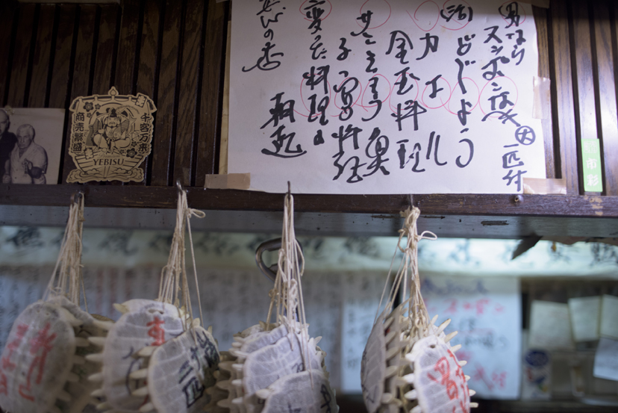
What's the range from the camera to the blurred menu paper near <482, 328>? Tell me briefly.
Depth: 78.5 cm.
